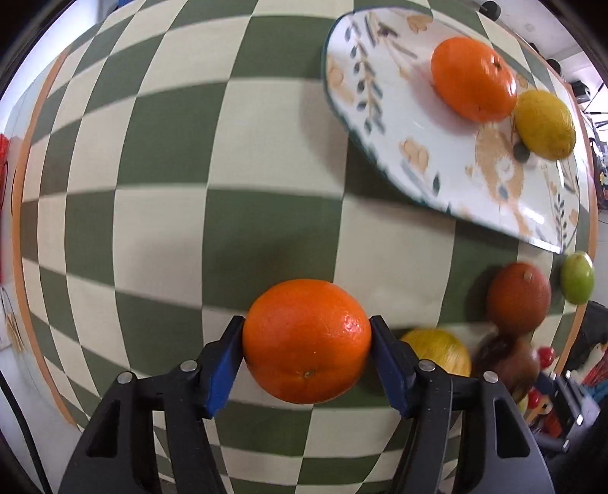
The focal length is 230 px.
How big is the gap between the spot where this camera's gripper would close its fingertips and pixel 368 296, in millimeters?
39

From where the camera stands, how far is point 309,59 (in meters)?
0.110

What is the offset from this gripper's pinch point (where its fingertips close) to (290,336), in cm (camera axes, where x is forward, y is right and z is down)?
(-4.5, -0.5, -0.5)

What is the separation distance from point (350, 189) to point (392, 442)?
0.730 feet

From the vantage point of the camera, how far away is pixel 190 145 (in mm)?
117

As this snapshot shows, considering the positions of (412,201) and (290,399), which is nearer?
(290,399)

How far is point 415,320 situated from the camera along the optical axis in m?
0.137

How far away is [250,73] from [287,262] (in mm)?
124

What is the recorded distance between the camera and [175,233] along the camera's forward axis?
12.5cm

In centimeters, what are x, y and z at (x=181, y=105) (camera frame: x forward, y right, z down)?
(11.2, -8.1, -10.0)

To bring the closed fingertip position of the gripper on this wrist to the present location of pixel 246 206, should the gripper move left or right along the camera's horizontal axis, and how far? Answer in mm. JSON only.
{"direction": "left", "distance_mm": 33}

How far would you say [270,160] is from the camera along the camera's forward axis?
12.1 centimetres

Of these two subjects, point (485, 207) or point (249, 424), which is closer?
point (485, 207)

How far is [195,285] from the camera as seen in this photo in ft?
0.427

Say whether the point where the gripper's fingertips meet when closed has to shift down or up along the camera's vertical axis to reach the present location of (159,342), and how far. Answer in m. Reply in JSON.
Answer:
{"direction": "down", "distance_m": 0.026}

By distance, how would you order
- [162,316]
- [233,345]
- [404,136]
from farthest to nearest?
[162,316] > [404,136] > [233,345]

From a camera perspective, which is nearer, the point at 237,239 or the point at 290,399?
the point at 290,399

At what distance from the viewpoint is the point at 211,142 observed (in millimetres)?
118

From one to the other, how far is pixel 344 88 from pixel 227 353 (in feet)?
0.439

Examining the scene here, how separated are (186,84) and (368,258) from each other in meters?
0.167

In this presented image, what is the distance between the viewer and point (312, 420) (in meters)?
0.148

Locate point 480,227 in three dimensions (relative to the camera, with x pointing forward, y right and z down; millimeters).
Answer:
(129, 123, -21)

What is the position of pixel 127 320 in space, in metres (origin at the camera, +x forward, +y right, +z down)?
(0.133, -0.134, 0.047)

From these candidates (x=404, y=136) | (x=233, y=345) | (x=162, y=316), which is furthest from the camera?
(x=162, y=316)

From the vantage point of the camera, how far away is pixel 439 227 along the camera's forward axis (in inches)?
5.05

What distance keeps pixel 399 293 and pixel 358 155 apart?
85mm

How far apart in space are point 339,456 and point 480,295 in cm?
18.7
